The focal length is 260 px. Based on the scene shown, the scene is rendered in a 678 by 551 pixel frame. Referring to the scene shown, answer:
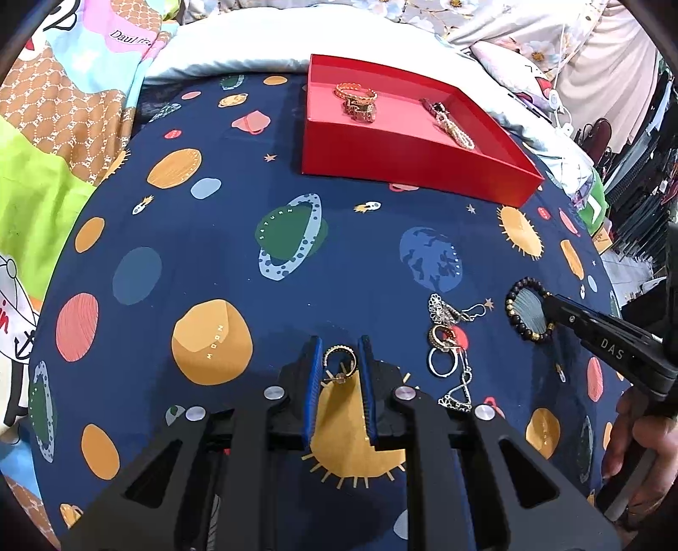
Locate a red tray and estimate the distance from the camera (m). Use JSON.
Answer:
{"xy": [406, 169], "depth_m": 0.194}

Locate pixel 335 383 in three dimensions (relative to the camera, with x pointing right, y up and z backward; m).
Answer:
(-0.002, -0.056, -0.128)

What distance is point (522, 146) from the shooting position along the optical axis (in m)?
0.382

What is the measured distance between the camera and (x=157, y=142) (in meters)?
0.198

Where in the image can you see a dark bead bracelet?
(528, 309)

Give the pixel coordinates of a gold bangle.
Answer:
[356,91]

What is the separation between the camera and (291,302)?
0.145 metres

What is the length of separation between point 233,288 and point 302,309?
0.042 metres

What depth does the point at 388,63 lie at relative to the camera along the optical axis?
337 millimetres

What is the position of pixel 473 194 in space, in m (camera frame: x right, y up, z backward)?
(0.131, 0.079, -0.222)

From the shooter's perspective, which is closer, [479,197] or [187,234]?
[187,234]

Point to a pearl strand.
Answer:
(456, 126)

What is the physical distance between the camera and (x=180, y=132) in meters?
0.209

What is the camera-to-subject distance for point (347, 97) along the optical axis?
269mm

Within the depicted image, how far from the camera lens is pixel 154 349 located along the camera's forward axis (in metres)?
0.114

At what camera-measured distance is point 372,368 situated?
9.2 centimetres

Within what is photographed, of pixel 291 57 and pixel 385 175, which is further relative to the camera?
pixel 291 57

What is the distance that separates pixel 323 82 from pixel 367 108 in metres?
0.124

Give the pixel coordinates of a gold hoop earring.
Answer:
(339, 362)

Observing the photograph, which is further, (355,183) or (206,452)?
(355,183)

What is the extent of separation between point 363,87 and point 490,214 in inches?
10.57

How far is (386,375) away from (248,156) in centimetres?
20.2
